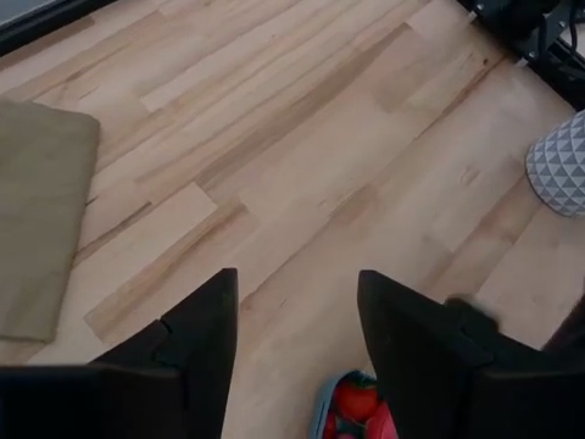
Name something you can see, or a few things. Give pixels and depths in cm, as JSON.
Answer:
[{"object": "folded tan cloth", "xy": [9, 232], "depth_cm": 35.7}, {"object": "faceted white pot", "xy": [584, 159], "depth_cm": 48.9}, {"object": "pale plank table", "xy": [284, 134], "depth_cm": 49.1}]

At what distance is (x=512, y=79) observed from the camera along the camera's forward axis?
639mm

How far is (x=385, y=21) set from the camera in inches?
23.83

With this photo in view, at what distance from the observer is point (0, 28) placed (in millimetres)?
417

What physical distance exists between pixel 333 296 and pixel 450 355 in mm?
380

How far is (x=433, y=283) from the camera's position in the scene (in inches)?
18.92

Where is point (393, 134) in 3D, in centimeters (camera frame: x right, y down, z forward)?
(13.3, -11.3, 53.8)

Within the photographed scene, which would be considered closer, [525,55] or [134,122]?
[134,122]

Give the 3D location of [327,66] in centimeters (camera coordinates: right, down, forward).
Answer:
(4.6, -20.9, 54.5)

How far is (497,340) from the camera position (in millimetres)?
68

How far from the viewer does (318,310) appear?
0.430 meters

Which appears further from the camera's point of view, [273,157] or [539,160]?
[539,160]

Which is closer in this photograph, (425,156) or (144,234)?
(144,234)

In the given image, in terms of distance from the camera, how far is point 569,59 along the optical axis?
654 mm

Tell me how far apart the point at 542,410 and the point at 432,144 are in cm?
54.1

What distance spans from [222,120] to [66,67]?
0.623ft

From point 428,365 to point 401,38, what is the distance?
2.045 feet

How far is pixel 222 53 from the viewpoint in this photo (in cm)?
50.5
